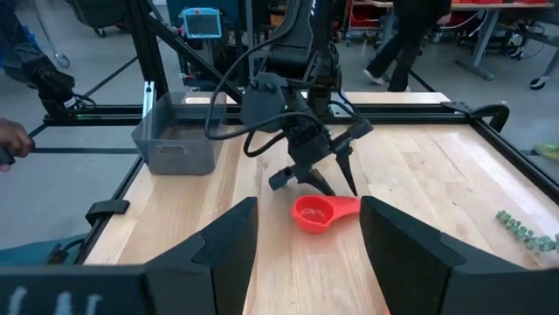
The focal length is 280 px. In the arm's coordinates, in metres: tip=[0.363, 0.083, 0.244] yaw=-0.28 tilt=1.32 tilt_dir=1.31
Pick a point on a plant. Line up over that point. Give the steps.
Plant: at (542, 244)
Spot straight below the gripper: below the picture
Gap right in the picture ≈ 0.332 m
Gap up in the picture ≈ 0.166 m
Picture right, in the arm's axes = (cos(yaw), sin(yaw)) = (cos(-0.28), sin(-0.28)) = (0.961, -0.276)
Picture up, in the arm's axes = (-sin(yaw), cos(yaw)) = (0.276, 0.961)
Move = gap right · picture right + gap up · picture up = 0.332 · (0.961, -0.276) + 0.166 · (0.276, 0.961) = (0.365, 0.068) m
Target = tip + move = (0.363, 0.083) + (0.365, 0.068) = (0.728, 0.151) m
Distance to move = √(0.365² + 0.068²) = 0.371 m
Lined up before the move (within 0.02 m)? 0.371 ≥ 0.02, so no
